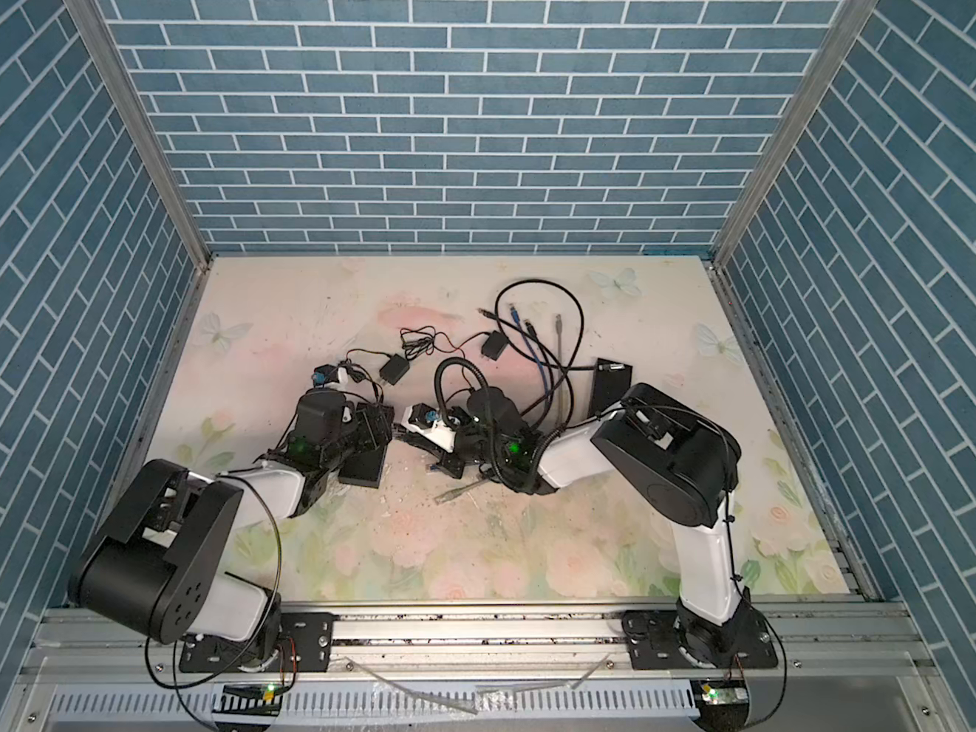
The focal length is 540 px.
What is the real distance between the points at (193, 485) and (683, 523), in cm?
47.3
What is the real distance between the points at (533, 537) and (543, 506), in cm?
5.2
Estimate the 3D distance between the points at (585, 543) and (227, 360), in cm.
72.8
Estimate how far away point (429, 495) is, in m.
0.890
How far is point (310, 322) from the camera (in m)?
1.123
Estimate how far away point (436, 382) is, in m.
0.760
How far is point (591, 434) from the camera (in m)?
0.566
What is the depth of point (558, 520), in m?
0.865
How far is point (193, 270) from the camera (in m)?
1.274
